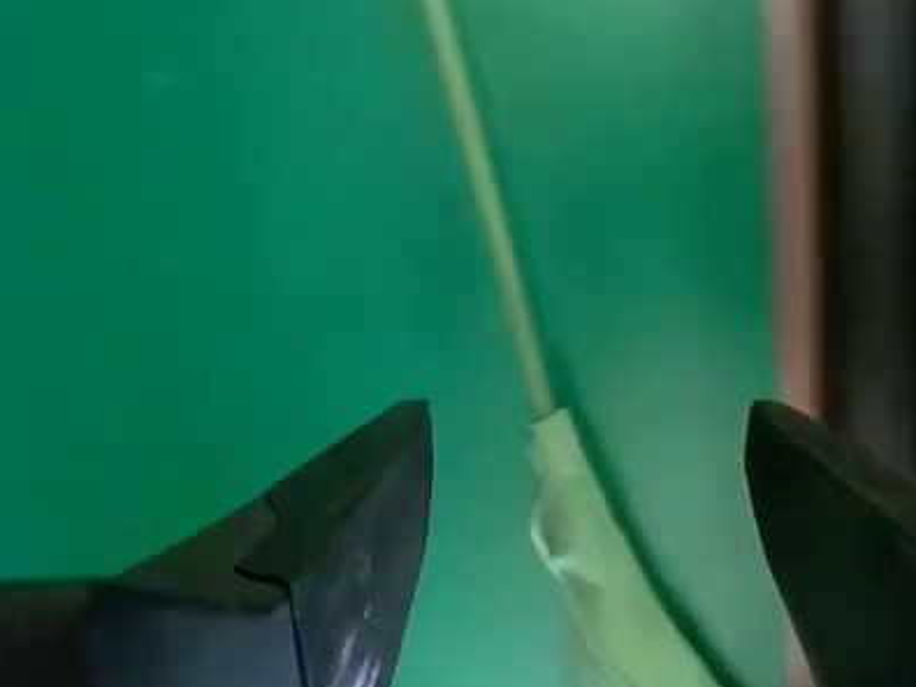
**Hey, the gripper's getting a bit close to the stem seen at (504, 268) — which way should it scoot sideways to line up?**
Left.

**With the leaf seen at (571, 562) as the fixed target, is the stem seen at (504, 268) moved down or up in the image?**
Down.

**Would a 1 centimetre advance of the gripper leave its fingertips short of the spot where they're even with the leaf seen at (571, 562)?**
Yes.

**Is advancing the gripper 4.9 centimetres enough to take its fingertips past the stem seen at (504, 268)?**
Yes.

